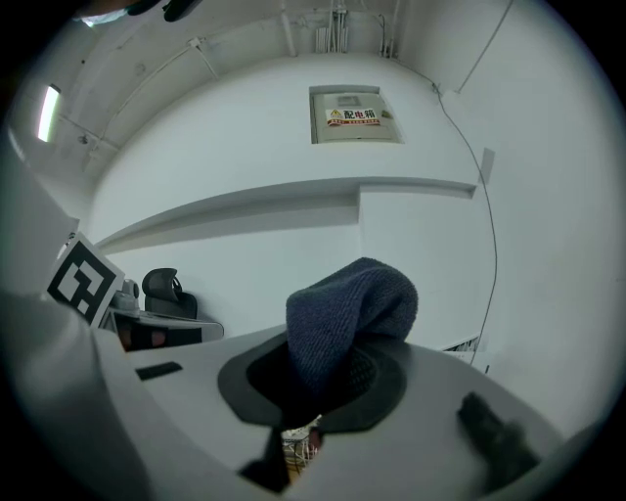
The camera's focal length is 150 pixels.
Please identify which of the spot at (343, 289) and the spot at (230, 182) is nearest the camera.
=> spot at (343, 289)
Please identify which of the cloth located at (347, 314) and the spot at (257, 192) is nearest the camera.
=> cloth located at (347, 314)
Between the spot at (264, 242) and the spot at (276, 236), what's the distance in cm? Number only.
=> 6.9
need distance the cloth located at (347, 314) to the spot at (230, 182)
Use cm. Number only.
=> 75.9
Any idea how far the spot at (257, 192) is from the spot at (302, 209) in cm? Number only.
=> 23.2
